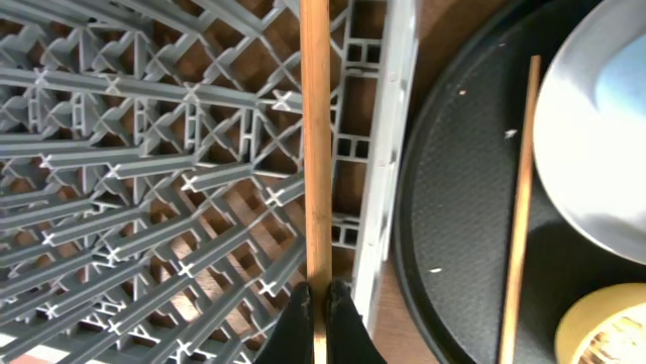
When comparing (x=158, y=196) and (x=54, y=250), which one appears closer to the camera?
(x=158, y=196)

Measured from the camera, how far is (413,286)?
246mm

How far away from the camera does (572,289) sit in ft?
0.773

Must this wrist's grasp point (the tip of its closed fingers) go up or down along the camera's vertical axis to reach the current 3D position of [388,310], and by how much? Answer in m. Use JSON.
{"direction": "down", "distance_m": 0.072}

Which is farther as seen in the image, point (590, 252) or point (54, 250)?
point (54, 250)

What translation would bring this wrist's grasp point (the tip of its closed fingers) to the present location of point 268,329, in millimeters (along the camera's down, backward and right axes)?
(92, -186, -46)

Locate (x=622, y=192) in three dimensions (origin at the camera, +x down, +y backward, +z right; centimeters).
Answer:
(0.7, -21.8, 20.1)

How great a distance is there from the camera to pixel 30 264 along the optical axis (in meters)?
0.333

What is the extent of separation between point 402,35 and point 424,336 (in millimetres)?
209

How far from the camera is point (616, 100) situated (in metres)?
0.209

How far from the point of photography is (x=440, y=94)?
224mm

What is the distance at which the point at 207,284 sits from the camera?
30.5cm

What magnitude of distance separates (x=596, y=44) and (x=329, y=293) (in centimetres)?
23.1

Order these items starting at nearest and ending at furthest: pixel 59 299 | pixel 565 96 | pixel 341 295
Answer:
pixel 341 295 → pixel 565 96 → pixel 59 299

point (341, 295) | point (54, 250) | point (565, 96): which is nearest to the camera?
point (341, 295)

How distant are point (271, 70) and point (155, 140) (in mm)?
117

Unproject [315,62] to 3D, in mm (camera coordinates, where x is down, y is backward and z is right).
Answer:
(-27, -74, -2)

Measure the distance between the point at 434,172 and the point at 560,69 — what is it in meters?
0.100

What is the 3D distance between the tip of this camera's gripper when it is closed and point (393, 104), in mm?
93

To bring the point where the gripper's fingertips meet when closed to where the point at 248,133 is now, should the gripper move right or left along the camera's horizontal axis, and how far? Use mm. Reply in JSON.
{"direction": "left", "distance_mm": 58}

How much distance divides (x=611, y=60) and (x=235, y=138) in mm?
262

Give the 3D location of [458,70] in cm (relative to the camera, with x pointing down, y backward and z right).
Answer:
(-7.5, -21.8, 9.0)

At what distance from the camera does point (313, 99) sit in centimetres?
7.6

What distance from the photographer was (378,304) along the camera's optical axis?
0.890ft

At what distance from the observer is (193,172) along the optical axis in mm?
193

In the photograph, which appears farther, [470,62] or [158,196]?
[158,196]

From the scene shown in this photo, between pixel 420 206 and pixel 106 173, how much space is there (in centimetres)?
27.5
